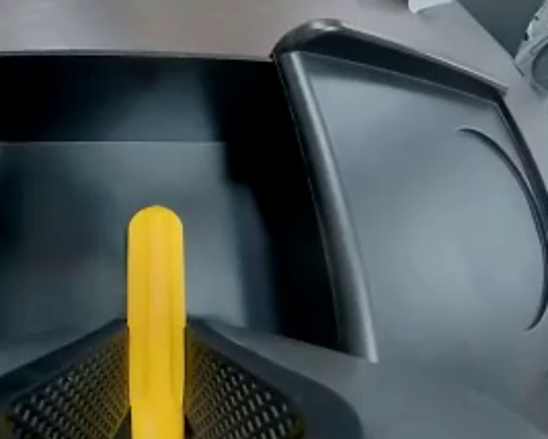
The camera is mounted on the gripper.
> what depth is point column 198, row 97 at
~4.5 in.
> How much further away from here is point column 157, row 101 than point column 401, row 316?
~0.9 in.
> How far does point column 401, row 316 sit from the yellow-handled screwdriver at column 154, row 341?
~3.1 in.
